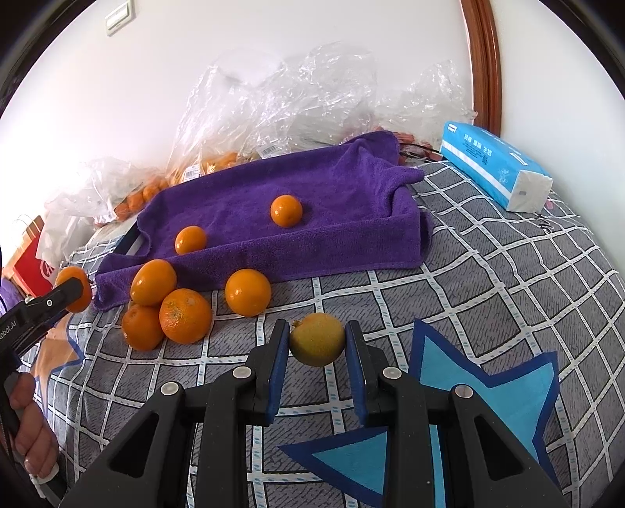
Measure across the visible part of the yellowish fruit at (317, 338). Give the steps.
Actual size ~ 2.7 cm
Endpoints: (317, 312), (317, 367)
Size in the image = 367 - 312 = 55 px
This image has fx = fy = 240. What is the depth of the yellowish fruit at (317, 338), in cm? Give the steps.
Depth = focal length * actual size / size in the image = 240 * 2.7 / 55 = 11.8 cm
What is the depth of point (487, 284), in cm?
13.7
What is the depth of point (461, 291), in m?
0.14
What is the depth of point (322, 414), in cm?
11.0
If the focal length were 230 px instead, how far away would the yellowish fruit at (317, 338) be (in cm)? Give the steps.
Depth = focal length * actual size / size in the image = 230 * 2.7 / 55 = 11.3 cm
